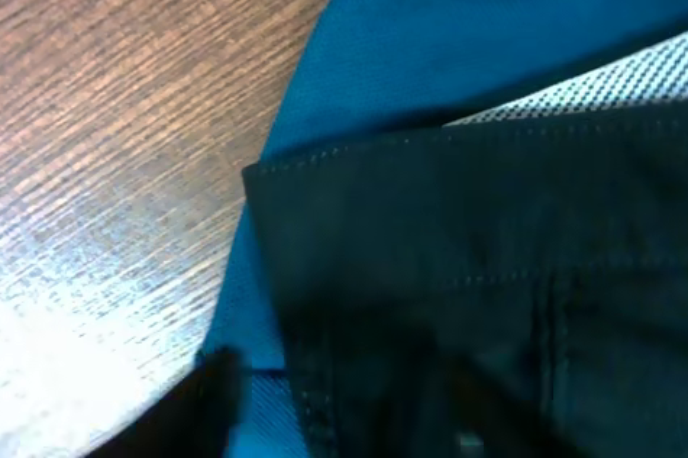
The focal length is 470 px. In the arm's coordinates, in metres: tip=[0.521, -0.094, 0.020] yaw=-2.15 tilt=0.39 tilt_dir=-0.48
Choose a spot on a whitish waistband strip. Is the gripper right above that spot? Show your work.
Whitish waistband strip: at (648, 74)
Spot straight below the gripper: (341, 351)
Offset right in the image ≈ 0.065 m
Offset up in the image ≈ 0.060 m
Image right, in the arm's axes = (cos(yaw), sin(yaw)) = (cos(-2.15), sin(-2.15)) = (-0.547, -0.837)
Image up, in the arm's axes = (-sin(yaw), cos(yaw)) = (0.837, -0.547)
Move = offset right × image right + offset up × image up = 0.065 × (-0.547, -0.837) + 0.060 × (0.837, -0.547) = (0.015, -0.087) m
New position = tip + move = (0.521, -0.094) + (0.015, -0.087) = (0.536, -0.181) m
Length of the move = √(0.015² + (-0.087)²) = 0.088 m
Lined up (within 0.02 m)? 0.088 ≥ 0.02, so no
